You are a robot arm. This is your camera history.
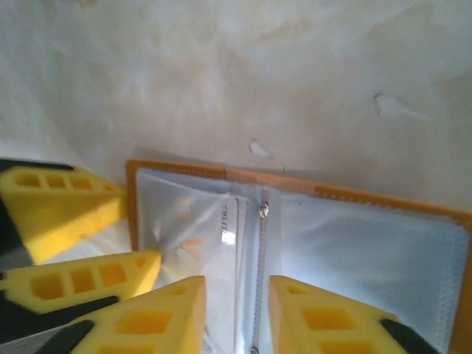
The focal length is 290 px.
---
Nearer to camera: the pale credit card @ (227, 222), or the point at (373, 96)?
The point at (373, 96).

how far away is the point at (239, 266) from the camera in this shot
About 13.3 centimetres.

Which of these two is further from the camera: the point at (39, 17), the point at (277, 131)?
The point at (39, 17).

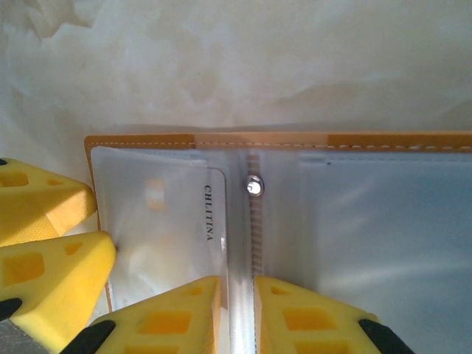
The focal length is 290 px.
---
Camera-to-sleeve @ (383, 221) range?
About 7.5 centimetres.

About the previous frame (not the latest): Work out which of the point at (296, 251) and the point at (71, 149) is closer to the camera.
The point at (296, 251).

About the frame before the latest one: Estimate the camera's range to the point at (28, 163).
About 14.4 centimetres.

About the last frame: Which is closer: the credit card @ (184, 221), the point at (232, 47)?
The point at (232, 47).

